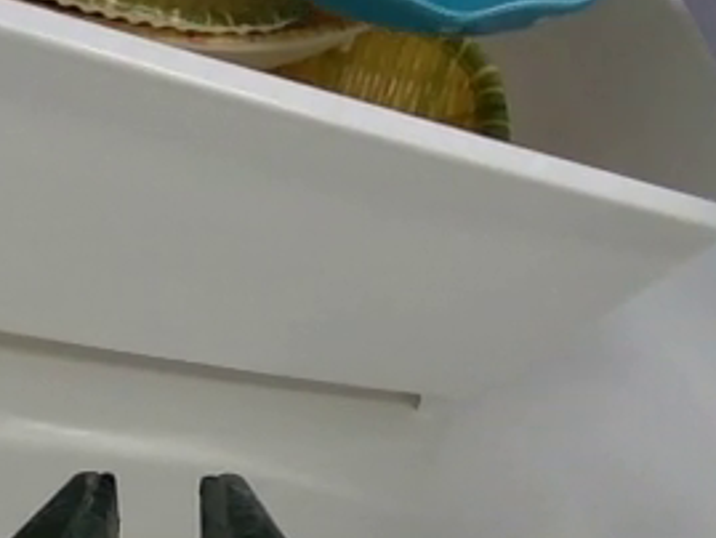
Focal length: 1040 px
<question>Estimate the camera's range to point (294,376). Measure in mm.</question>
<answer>425 millimetres or so.</answer>
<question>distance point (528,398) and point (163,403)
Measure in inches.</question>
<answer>8.2 inches or so.</answer>
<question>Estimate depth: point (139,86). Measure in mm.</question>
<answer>Looks like 264 millimetres.</answer>
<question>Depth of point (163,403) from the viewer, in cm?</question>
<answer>Estimated at 40.5 centimetres.</answer>
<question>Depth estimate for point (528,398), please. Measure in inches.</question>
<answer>I'd say 21.1 inches.</answer>
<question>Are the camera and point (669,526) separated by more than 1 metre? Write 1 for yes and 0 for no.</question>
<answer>0</answer>
